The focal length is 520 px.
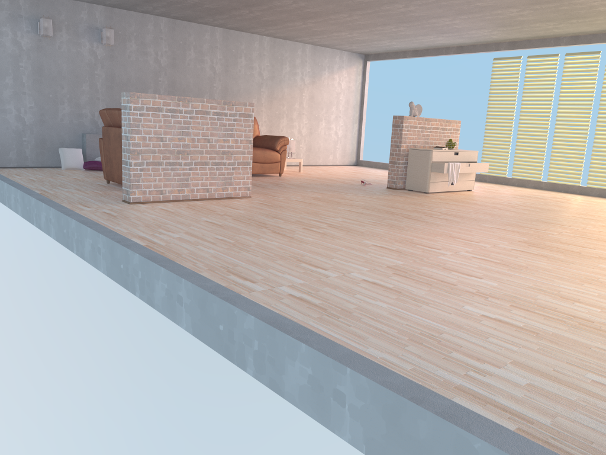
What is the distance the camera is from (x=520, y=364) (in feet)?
6.50

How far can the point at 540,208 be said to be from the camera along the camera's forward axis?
21.4 ft

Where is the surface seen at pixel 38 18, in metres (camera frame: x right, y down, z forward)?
(-3.78, -3.00, 7.51)

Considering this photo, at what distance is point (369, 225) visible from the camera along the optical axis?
4.69 m

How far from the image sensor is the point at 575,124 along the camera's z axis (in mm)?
8449

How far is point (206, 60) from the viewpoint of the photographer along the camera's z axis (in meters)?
9.30

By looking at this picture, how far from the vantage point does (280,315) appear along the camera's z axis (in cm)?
196

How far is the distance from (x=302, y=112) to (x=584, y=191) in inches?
216

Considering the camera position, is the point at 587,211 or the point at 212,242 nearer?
the point at 212,242

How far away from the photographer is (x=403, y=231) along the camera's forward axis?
4.50 meters

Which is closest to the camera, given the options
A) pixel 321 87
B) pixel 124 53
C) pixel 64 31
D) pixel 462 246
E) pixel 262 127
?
pixel 462 246

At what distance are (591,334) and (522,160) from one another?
24.5ft

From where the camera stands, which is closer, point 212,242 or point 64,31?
point 212,242

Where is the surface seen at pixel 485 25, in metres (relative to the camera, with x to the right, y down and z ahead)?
(2.74, -3.03, 7.88)

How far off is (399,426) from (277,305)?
3.72ft

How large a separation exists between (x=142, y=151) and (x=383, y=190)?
3627 mm

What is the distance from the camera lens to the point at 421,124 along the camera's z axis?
7702mm

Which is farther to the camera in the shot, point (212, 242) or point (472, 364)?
point (212, 242)

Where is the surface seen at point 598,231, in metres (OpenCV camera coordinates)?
(2.83, 0.04, 5.02)

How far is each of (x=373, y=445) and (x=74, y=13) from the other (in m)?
8.18

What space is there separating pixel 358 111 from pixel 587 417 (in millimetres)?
10787

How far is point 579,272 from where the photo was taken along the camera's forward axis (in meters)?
3.44

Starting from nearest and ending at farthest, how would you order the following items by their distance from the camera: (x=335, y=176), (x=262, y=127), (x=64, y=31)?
1. (x=64, y=31)
2. (x=335, y=176)
3. (x=262, y=127)
